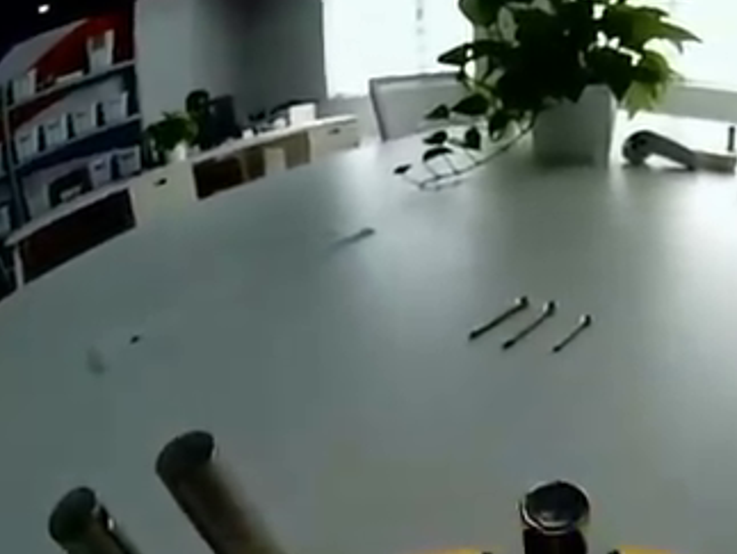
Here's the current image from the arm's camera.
Operator: Which of the two, point (411, 115) or point (434, 169), is further from the camera?
Robot: Point (411, 115) lies farther out.
Operator: Give me the depth of point (199, 5). A rough figure will do.
Robot: Looks like 466 centimetres.
Operator: What's the camera's distance to point (179, 188)? A rough figure will do.
Robot: I'd say 265 centimetres.
Operator: Give the range difference of point (354, 108) relative to point (272, 539). A rough figure will do.
Robot: By about 393 centimetres.
Operator: distance camera point (243, 78)
A rough figure will do.
Robot: Around 518 centimetres.
Operator: How far does point (179, 188) sit from point (272, 539)? A rough figure will do.
Robot: ~281 centimetres
Operator: Work out how far point (434, 169) is from point (354, 108). A rough figure will do.
Robot: Close to 355 centimetres.
